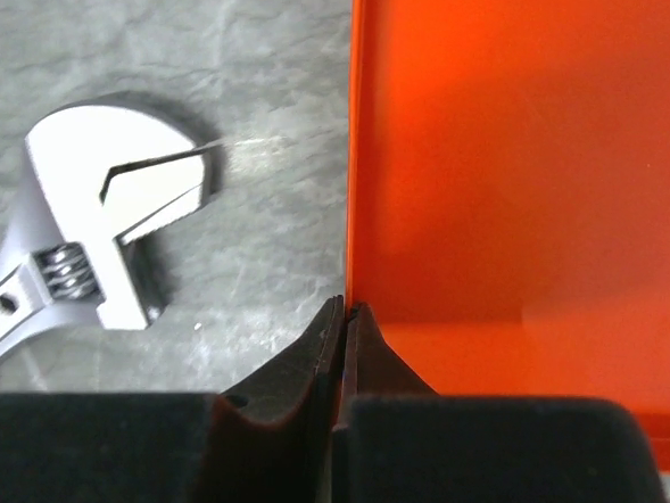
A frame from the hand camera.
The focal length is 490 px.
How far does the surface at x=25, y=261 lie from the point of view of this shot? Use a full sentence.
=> From the lens, the surface at x=25, y=261 is about 6.2 inches away.
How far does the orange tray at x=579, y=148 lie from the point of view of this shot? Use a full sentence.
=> From the lens, the orange tray at x=579, y=148 is about 5.4 inches away.
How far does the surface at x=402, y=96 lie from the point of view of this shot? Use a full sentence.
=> From the lens, the surface at x=402, y=96 is about 5.4 inches away.
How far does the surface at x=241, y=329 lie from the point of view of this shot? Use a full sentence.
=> From the lens, the surface at x=241, y=329 is about 6.7 inches away.
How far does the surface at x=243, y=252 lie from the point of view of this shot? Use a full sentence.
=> From the lens, the surface at x=243, y=252 is about 6.3 inches away.
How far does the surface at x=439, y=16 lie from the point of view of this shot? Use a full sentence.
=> From the lens, the surface at x=439, y=16 is about 5.1 inches away.
